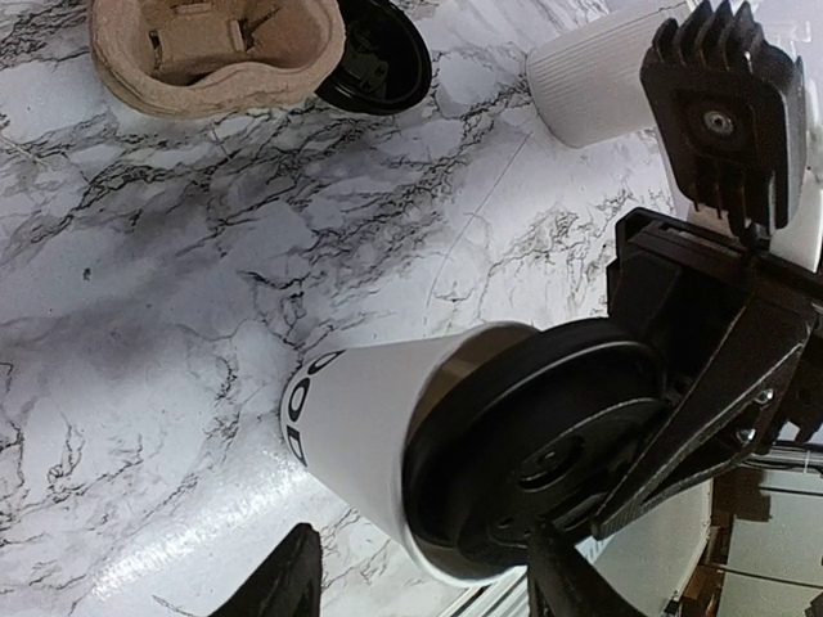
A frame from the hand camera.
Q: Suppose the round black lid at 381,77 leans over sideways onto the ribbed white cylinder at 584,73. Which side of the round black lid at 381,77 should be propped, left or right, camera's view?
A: Right
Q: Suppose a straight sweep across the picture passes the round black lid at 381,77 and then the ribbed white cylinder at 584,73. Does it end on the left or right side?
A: Right
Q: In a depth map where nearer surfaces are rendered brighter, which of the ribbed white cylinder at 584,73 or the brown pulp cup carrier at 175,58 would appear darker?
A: The ribbed white cylinder
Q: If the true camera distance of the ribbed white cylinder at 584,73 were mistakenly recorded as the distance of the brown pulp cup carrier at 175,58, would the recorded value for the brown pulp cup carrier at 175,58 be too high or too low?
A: Too high
